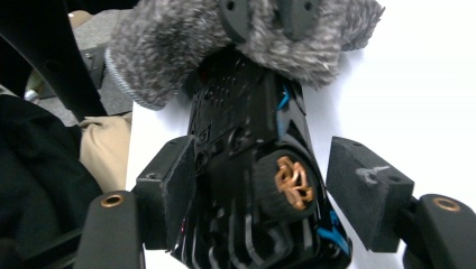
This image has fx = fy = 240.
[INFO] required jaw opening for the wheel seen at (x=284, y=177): 0.020m
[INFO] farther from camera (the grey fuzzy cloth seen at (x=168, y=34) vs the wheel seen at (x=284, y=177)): the grey fuzzy cloth
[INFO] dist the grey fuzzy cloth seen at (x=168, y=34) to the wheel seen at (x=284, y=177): 0.093m
